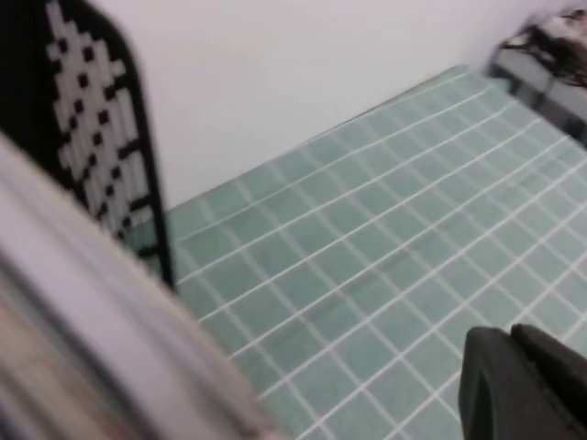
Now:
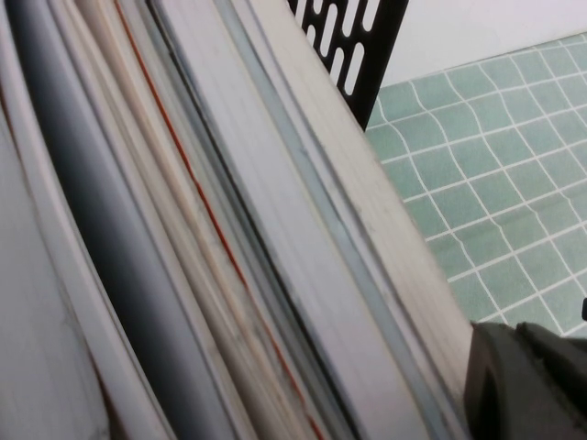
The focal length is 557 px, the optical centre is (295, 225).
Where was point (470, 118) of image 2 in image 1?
[302, 198]
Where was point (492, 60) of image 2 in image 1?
[313, 140]
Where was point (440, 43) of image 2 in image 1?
[251, 138]
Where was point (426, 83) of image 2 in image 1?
[252, 176]
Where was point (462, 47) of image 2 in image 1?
[277, 136]
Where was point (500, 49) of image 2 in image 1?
[317, 129]
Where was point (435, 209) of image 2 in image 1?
[280, 294]
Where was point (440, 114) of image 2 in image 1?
[271, 201]
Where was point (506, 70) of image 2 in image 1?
[329, 146]
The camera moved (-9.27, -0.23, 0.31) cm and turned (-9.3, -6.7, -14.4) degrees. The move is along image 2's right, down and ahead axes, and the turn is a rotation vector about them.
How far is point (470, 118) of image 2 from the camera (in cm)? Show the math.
Match in image 1: (302, 198)
Lens distortion: small
Corrected for the turn = (302, 198) rotated by (9.3, 6.7, 14.4) degrees = (386, 117)
Parallax in x = 386 − 470 = -84 px
Pixels from centre = 386 − 295 = 91 px
Depth = (focal length × move right − pixels from centre × move ahead) ÷ parallax = (557 × (-9.27) − 91 × 0.31) ÷ (-84) = (-5163.39 − 28.21) ÷ (-84) = -5191.6 ÷ (-84) = 61.8 cm
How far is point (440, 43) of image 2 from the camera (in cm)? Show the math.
Match in image 1: (251, 138)
Lens distortion: small
Corrected for the turn = (251, 138) rotated by (9.3, 6.7, 14.4) degrees = (351, 43)
Parallax in x = 351 − 440 = -89 px
Pixels from centre = 351 − 295 = 56 px
Depth = (focal length × move right − pixels from centre × move ahead) ÷ parallax = (557 × (-9.27) − 56 × 0.31) ÷ (-89) = (-5163.39 − 17.36) ÷ (-89) = -5180.75 ÷ (-89) = 58.2 cm
